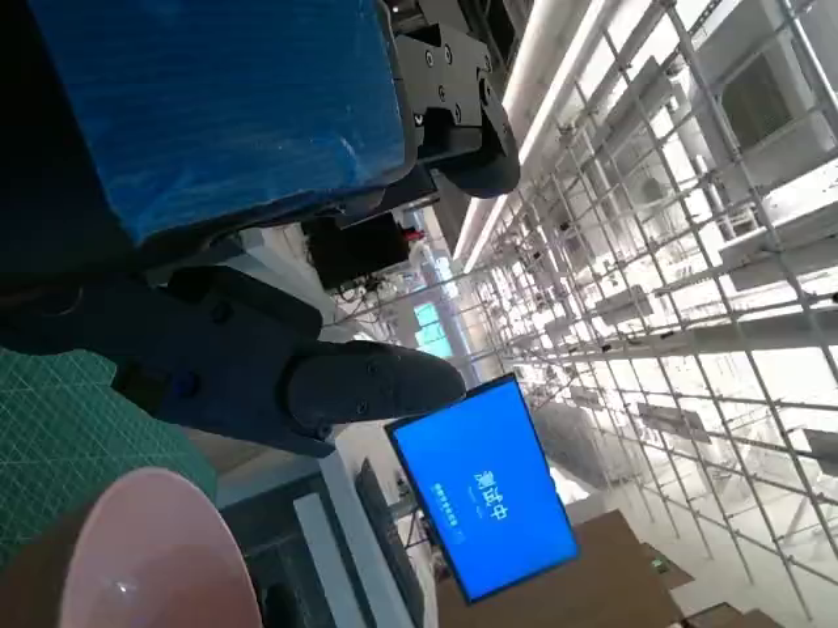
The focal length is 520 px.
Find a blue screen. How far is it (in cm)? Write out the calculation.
Pixel: (483, 486)
Edge pixels: (428, 515), (546, 464)
Span in pixels = √((546 - 428)² + (515 - 464)²) = 129 px
Real span ≈ 34.0 cm
Distance from the camera = focal length × real span / span in pixels = 520 × 34.0 / 129 = 137.1 cm
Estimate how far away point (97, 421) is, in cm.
41.5
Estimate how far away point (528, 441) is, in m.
1.360
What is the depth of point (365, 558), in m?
1.095
